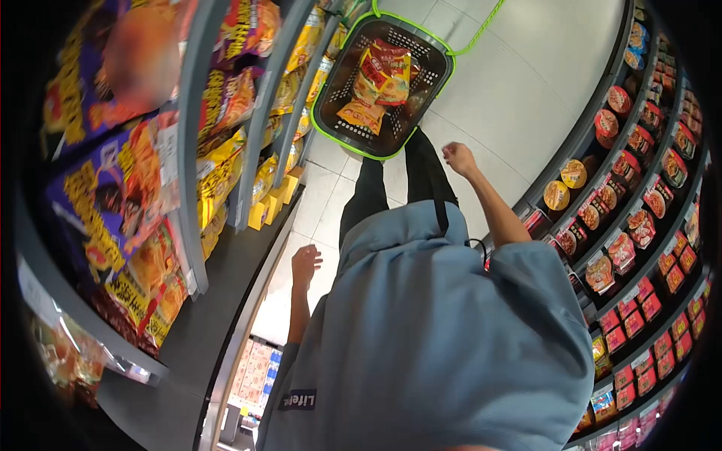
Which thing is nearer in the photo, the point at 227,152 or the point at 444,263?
the point at 444,263

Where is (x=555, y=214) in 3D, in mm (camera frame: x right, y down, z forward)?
(1285, -51, 1175)

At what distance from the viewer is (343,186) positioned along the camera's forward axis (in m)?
1.468

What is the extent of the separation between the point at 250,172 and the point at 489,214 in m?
0.654

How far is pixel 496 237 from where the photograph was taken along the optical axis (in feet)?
1.377

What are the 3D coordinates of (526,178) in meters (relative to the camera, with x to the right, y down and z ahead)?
(1.081, -0.293, 1.263)

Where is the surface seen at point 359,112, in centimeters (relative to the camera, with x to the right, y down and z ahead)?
(-3.5, -50.4, 97.9)

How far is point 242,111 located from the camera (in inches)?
16.83

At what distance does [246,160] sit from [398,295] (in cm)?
55.0

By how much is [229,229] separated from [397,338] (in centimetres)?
94.5

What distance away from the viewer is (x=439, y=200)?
52.1 cm

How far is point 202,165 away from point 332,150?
39.74 inches

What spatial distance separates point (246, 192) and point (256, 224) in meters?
0.358

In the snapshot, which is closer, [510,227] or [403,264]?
[403,264]

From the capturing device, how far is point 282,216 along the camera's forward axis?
3.901ft

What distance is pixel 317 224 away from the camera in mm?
1687

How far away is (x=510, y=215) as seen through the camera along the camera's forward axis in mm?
401

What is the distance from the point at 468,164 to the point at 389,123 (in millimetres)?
631

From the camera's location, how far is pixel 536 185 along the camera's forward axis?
4.088 ft

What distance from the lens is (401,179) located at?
135.0 cm

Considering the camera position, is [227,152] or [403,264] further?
[227,152]
